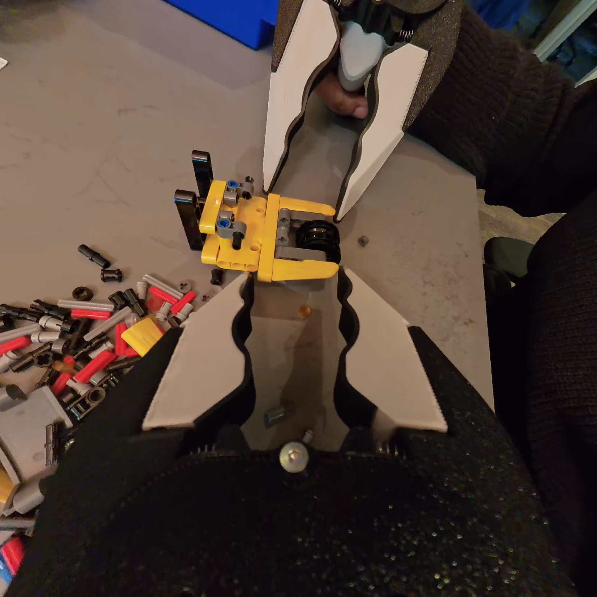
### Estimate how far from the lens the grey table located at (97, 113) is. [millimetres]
About 167 mm from the camera.

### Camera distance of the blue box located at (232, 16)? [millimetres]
About 220 mm from the camera.

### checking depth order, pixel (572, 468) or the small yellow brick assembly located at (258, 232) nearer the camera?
The small yellow brick assembly located at (258, 232), by the look of it.

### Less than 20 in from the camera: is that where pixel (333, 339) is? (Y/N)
Y

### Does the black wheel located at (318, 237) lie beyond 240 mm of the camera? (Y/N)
N

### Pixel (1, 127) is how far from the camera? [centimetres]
About 14.5 cm from the camera.

